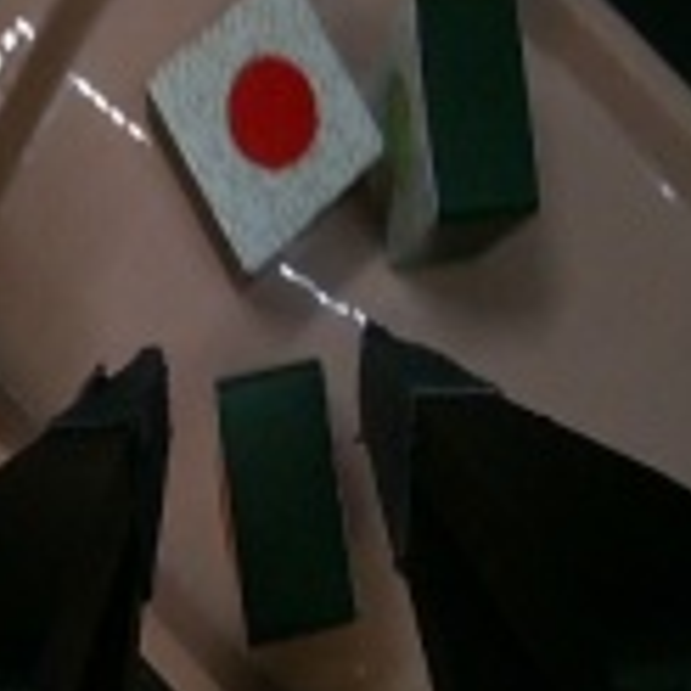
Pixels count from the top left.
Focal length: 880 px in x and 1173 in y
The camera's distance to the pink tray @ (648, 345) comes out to 21.6 cm.
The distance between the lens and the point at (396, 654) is 19.8 cm.
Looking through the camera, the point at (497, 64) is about 17.2 cm away.
